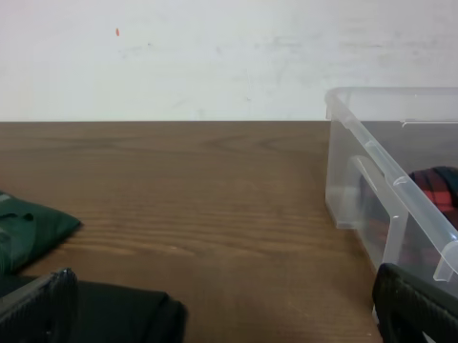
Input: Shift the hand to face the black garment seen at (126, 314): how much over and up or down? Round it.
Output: 7 cm left, then 12 cm down.
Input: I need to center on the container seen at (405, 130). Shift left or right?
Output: Right.
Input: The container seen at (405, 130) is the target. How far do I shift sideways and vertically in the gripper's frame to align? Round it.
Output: 21 cm right, then 4 cm down.
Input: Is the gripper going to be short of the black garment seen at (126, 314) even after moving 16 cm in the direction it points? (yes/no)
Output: No.
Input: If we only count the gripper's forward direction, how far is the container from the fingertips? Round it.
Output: 26 cm.
